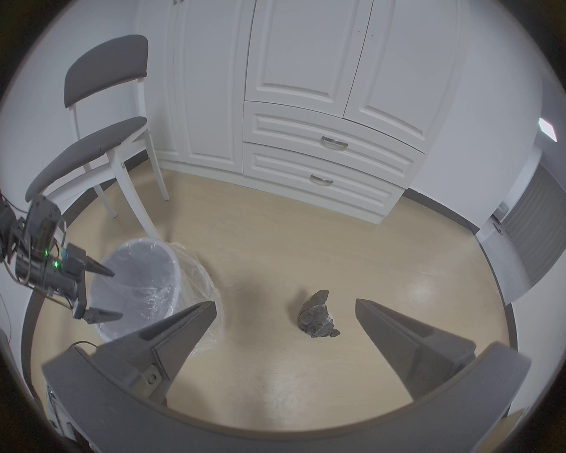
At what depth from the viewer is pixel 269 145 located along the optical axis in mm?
634

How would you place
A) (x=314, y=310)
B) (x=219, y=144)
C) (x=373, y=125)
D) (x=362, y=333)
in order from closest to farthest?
(x=314, y=310) → (x=362, y=333) → (x=373, y=125) → (x=219, y=144)

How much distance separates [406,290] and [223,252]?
794 mm

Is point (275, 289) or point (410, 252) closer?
point (275, 289)

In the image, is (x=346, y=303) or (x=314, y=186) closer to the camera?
(x=346, y=303)

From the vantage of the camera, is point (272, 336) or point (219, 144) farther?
point (219, 144)

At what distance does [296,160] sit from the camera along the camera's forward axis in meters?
0.66

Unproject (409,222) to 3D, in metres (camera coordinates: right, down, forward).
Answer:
(0.875, -0.034, 0.882)

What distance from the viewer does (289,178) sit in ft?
2.42

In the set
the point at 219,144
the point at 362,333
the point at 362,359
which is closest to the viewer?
the point at 362,359

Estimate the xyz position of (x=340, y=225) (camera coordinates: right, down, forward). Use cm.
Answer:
(28.9, -1.0, 74.8)

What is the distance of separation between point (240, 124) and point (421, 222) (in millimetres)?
1351

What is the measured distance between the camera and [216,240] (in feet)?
1.91

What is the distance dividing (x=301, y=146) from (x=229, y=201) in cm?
43.4

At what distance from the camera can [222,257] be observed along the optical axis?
535mm

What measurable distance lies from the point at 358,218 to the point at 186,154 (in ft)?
3.49

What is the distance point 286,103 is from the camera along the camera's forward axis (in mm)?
492

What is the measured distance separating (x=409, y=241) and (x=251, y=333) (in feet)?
3.08

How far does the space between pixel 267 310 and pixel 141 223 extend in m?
0.46

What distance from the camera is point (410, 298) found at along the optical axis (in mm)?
504

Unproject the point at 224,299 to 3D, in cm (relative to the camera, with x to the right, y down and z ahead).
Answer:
(-18.7, 22.7, 43.8)

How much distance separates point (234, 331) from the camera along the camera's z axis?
377 millimetres

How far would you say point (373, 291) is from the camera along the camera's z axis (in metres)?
0.52
